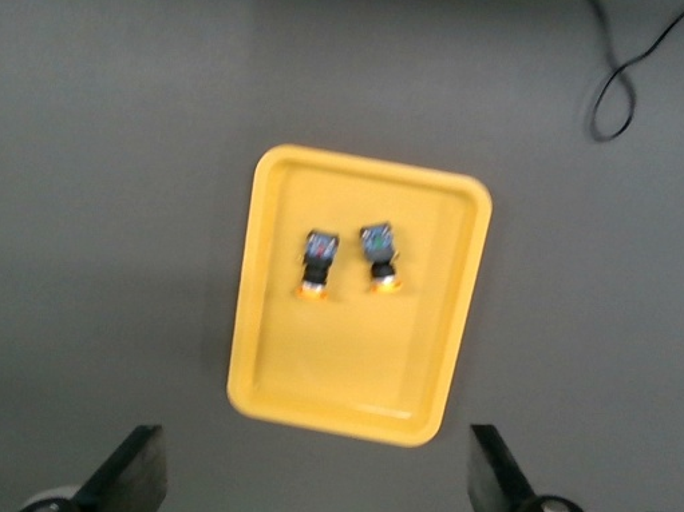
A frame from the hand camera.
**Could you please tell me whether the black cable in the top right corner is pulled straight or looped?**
Looped

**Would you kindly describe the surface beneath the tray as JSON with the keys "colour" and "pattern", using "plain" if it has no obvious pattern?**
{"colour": "grey", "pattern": "plain"}

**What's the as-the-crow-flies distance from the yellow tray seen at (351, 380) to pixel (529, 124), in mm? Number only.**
370

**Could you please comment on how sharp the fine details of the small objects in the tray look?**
The small objects look rather soft and blurry, so their fine details are hard to make out.

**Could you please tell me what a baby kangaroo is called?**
A joey

